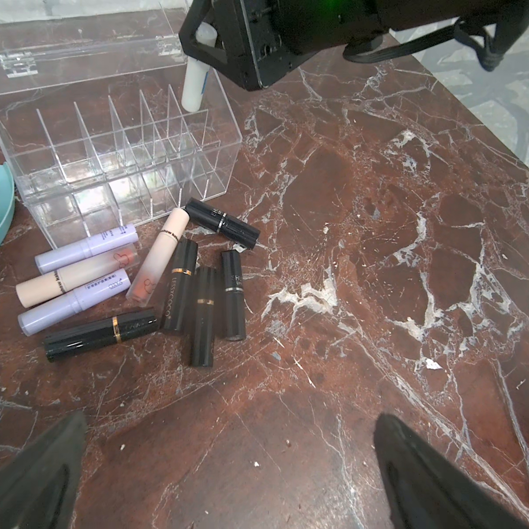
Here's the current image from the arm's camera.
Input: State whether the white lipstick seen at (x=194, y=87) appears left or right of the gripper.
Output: left
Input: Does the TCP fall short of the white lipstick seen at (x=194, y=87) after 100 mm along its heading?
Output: yep
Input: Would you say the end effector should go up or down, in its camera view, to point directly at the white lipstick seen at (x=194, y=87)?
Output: up
